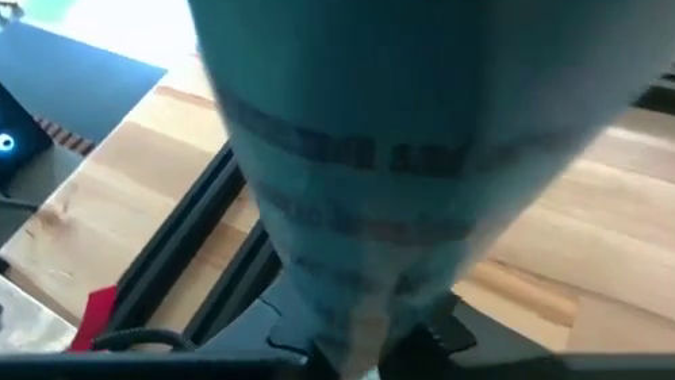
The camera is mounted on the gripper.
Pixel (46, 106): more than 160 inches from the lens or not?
nope
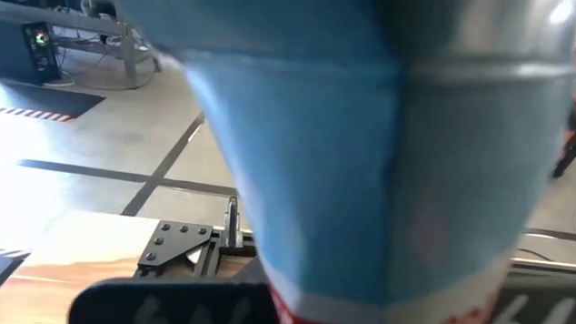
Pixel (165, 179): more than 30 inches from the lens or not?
yep
